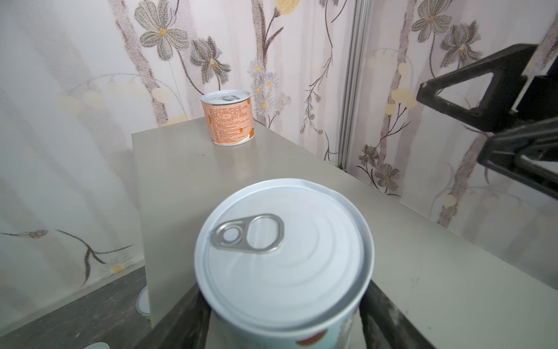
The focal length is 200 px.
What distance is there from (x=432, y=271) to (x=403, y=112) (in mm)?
644

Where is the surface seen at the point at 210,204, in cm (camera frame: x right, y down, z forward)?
(-7.5, 3.0, 19.7)

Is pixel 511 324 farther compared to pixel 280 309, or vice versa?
pixel 511 324

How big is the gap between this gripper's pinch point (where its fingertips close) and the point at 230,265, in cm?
3.2

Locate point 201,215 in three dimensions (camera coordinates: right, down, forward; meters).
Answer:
(-0.080, 0.039, 0.185)

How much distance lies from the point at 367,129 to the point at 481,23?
39.0cm

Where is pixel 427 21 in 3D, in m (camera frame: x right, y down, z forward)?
(0.382, -0.382, 0.524)

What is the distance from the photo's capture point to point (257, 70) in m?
0.561

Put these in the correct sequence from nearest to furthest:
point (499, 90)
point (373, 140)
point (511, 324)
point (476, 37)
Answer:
point (511, 324) → point (499, 90) → point (476, 37) → point (373, 140)

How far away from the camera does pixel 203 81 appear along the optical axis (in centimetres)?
49.6

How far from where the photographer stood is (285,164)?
0.830 ft

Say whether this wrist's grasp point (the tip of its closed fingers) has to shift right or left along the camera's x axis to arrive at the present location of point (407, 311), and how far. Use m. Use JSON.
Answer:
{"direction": "right", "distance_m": 0.073}

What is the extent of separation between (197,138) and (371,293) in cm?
32.8

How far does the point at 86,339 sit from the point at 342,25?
3.370 ft

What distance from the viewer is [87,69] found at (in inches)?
14.68

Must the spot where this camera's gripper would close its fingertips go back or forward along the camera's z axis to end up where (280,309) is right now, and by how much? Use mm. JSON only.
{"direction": "back", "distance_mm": 30}

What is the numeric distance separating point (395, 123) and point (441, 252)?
63.7cm

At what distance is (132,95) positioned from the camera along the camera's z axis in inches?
16.79

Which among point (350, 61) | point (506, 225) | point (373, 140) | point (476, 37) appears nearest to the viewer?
point (476, 37)

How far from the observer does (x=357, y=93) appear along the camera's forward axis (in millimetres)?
766

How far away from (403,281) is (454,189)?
64.5 centimetres

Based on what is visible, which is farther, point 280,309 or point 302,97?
point 302,97

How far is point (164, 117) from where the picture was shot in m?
0.477

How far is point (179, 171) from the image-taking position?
248 mm

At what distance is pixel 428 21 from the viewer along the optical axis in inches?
20.54

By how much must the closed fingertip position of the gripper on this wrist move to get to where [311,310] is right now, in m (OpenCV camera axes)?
(0.009, -0.008, -0.030)

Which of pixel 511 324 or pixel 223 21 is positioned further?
pixel 223 21
